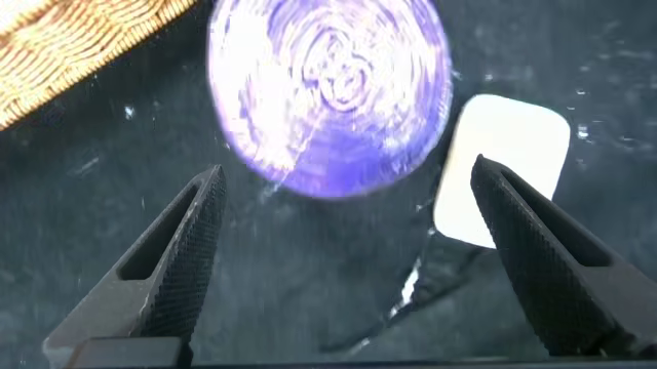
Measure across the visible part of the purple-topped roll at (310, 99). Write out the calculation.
True size: about 5.9 cm
Edges: (215, 99), (450, 99)
Apparent size = 450 - 215 = 235 px
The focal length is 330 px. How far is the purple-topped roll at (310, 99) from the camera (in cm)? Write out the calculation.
Depth = focal length * true size / apparent size = 330 * 5.9 / 235 = 8.3 cm
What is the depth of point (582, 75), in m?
0.208
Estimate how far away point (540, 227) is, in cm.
8.6
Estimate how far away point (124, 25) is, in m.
0.157
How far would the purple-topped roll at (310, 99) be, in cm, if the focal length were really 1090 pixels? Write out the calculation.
Depth = focal length * true size / apparent size = 1090 * 5.9 / 235 = 27.4 cm
